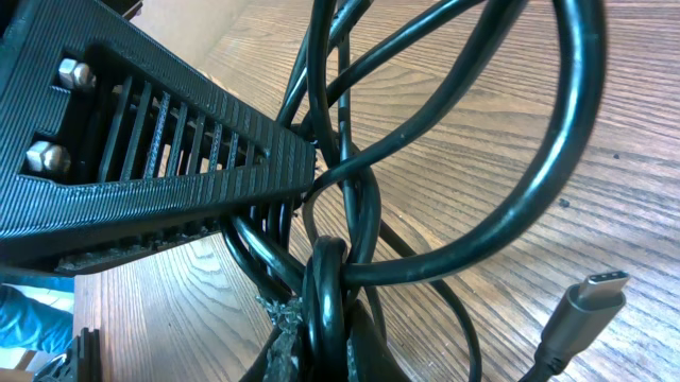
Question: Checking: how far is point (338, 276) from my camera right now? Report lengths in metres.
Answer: Approx. 0.081 metres.

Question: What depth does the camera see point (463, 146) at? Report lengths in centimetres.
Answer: Approx. 26.7 centimetres.

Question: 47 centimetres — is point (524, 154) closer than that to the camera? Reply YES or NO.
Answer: YES.

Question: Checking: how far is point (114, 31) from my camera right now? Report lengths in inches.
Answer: Approx. 3.2 inches.

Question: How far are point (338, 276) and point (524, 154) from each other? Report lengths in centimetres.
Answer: Approx. 20.6 centimetres.

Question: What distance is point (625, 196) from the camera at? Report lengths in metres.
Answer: Approx. 0.190 metres.

